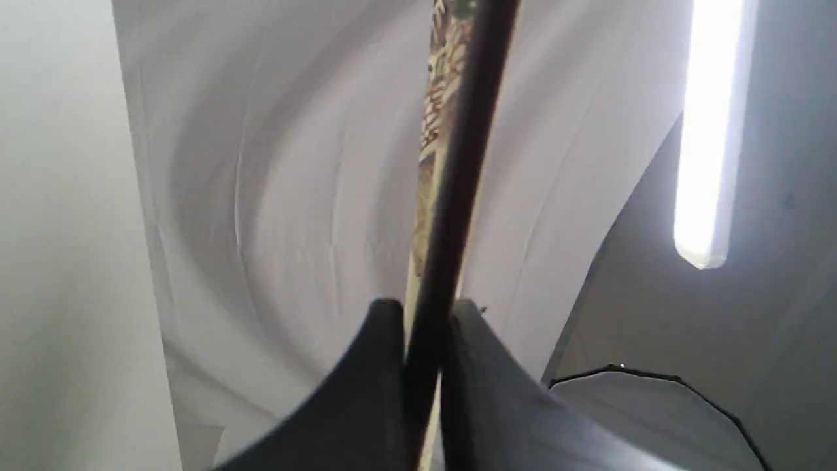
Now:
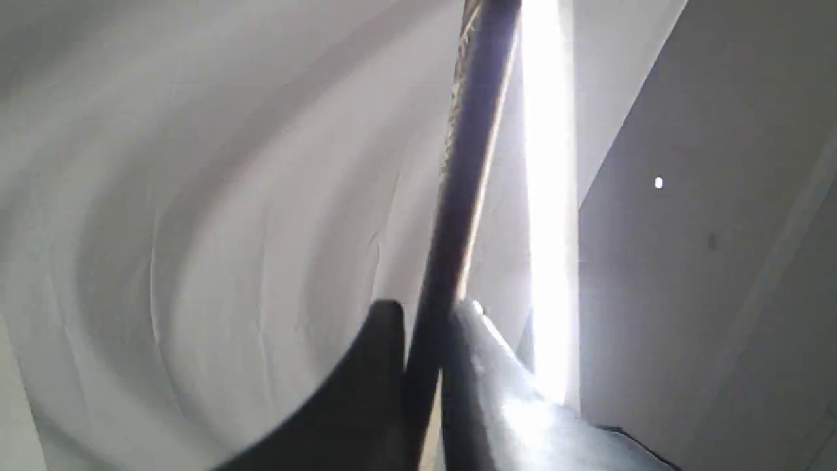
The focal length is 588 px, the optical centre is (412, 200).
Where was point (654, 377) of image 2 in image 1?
[716, 336]
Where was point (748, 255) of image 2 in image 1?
[831, 217]
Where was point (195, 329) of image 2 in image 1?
[274, 236]
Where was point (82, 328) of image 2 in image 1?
[170, 227]
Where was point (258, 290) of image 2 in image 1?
[334, 203]
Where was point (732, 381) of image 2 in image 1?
[799, 346]
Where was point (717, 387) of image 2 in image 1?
[781, 351]
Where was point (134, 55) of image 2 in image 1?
out of view
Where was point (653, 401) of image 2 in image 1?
[712, 360]
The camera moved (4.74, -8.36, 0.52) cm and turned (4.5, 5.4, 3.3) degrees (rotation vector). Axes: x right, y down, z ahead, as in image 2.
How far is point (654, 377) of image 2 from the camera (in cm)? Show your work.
Match in image 1: (716, 336)
Lens distortion: small
Without the rotation = (716, 336) rotated by (-4.5, -5.4, -3.3) degrees = (662, 363)
Disparity in y = 363 - 377 = -14 px
Pixels from centre = 363 - 200 = 163 px
Depth = (focal length * move down - pixels from centre * move ahead) / disparity = (588 * (-8.36) - 163 * 0.52) / (-14) = (-4915.68 - 84.76) / (-14) = -5000.44 / (-14) = 357.2 cm
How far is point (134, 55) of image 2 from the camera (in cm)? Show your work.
Match in image 1: out of view, so can't triangulate
Depth: about 118.2 cm
